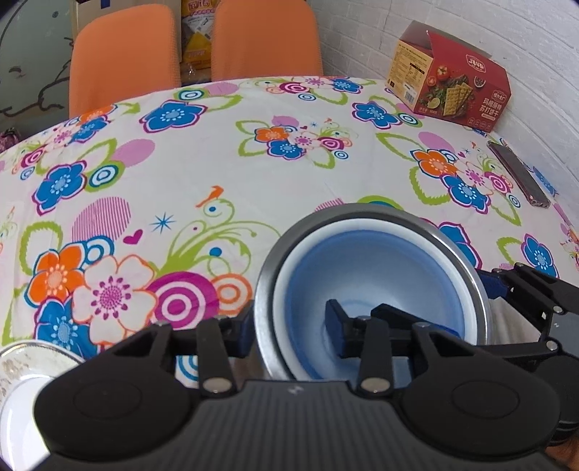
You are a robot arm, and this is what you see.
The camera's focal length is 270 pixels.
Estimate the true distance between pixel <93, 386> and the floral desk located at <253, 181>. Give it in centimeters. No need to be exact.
22

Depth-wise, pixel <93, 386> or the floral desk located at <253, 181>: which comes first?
pixel <93, 386>

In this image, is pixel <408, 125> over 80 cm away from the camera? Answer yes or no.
No.

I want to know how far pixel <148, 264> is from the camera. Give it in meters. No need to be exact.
0.18

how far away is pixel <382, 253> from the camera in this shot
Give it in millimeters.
155

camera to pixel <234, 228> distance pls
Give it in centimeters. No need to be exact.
21

